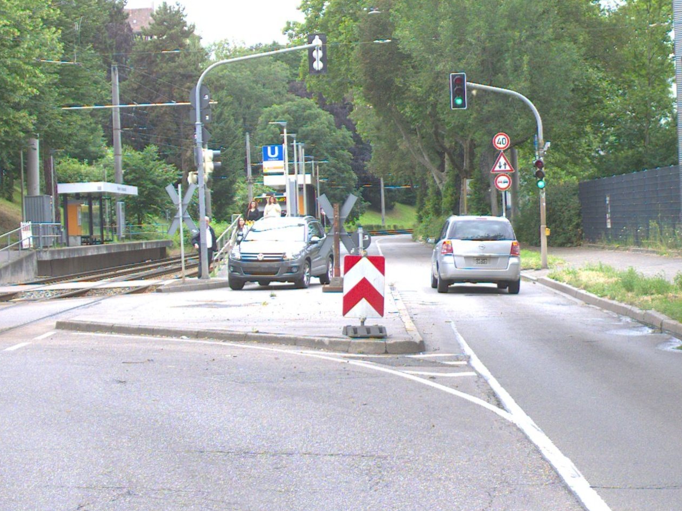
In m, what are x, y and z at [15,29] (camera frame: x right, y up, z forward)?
(-10.17, 7.04, 57.84)

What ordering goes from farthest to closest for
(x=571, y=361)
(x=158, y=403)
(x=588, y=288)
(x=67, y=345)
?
(x=588, y=288) > (x=67, y=345) > (x=571, y=361) > (x=158, y=403)

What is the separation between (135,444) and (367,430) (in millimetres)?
1833

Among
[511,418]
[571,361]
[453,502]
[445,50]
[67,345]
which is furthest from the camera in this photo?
[445,50]

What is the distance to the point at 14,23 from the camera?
188 ft

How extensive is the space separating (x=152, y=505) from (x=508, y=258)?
27868mm

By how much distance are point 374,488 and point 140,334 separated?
14530 mm

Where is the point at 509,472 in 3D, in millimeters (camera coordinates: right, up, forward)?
(1029, -1314, 11224)

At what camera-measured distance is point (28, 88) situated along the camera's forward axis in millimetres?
59277

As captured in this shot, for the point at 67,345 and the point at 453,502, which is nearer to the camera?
the point at 453,502

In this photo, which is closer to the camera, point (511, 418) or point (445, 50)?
point (511, 418)

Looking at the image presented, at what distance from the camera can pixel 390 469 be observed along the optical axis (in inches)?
449

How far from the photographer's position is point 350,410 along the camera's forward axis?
14.9 meters

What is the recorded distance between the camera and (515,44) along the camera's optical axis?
2609 inches

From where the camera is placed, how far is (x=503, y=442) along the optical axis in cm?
1285

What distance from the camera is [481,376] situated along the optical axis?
724 inches

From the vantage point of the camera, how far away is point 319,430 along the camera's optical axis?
13.5 meters

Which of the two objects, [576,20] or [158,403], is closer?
[158,403]

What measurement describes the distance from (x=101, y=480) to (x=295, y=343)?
456 inches

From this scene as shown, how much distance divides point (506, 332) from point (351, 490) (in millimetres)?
15361

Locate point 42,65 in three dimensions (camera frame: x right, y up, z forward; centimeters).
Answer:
(-973, 616, 6017)

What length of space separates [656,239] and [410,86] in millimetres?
21382

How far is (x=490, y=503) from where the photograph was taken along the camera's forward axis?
1005cm
